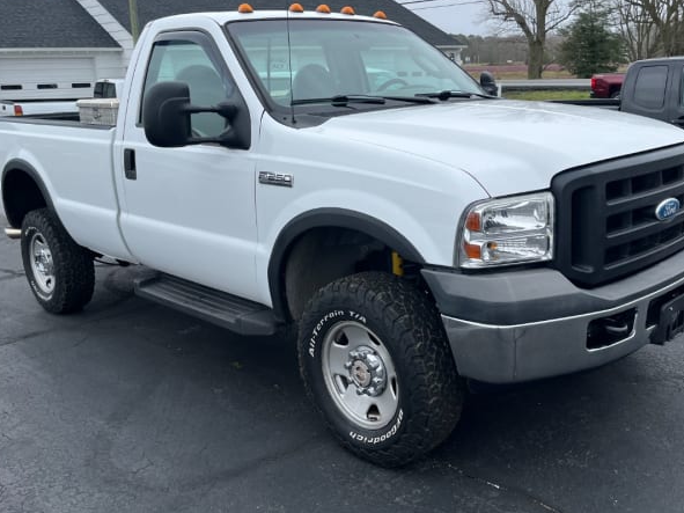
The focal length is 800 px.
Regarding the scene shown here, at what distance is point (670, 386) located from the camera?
4396mm

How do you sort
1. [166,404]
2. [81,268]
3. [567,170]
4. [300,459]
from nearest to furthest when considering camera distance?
1. [567,170]
2. [300,459]
3. [166,404]
4. [81,268]

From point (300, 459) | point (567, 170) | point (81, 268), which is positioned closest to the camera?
point (567, 170)

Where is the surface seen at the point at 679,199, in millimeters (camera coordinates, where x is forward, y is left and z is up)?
(3793, -1624, 272)

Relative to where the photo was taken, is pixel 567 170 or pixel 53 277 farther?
pixel 53 277

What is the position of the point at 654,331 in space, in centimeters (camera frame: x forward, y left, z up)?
(347, -136, -33)

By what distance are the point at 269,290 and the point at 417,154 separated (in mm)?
1187

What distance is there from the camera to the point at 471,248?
3.15m

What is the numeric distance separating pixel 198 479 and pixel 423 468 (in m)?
1.02

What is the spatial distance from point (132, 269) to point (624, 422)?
5.04 m

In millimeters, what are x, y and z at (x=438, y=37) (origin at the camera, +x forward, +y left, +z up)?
(38479, -4655, 10610)

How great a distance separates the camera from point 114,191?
5122 millimetres

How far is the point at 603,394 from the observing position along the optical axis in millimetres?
4337

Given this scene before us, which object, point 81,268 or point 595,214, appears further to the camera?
point 81,268

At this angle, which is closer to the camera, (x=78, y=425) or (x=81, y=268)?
(x=78, y=425)

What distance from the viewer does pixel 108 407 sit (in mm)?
4570

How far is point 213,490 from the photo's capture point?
11.9ft

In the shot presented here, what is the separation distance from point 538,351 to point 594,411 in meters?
1.23

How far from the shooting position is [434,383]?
3.37 m

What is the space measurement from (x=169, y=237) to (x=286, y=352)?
1.16 meters

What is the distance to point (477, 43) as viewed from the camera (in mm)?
46795

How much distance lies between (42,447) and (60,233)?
7.44 ft

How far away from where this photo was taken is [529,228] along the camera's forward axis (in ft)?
10.4
